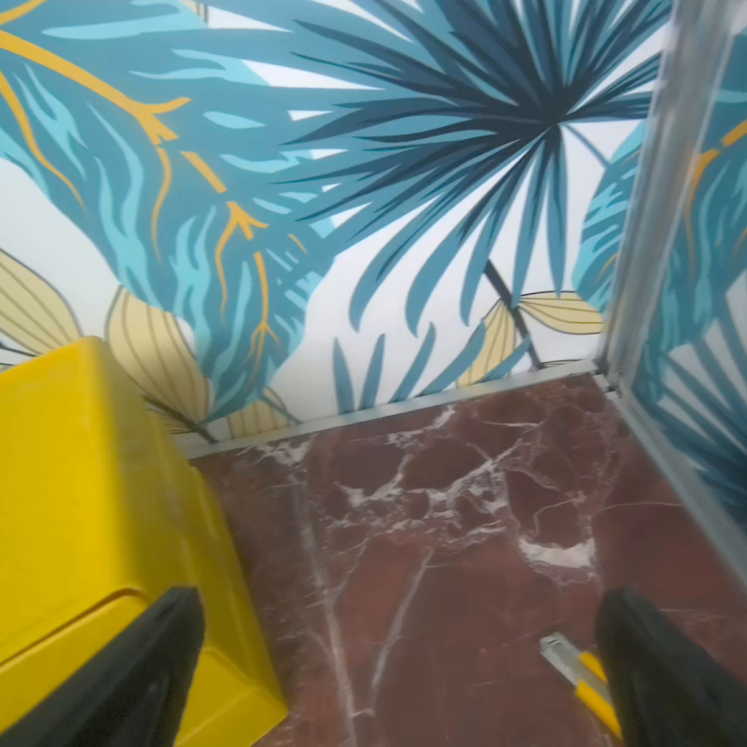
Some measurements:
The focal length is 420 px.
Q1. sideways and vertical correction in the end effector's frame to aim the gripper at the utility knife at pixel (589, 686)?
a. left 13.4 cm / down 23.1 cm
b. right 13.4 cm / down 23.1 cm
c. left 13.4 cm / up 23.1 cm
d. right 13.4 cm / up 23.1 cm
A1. b

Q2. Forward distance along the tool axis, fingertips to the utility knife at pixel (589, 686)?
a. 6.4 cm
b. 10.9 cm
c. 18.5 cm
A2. b

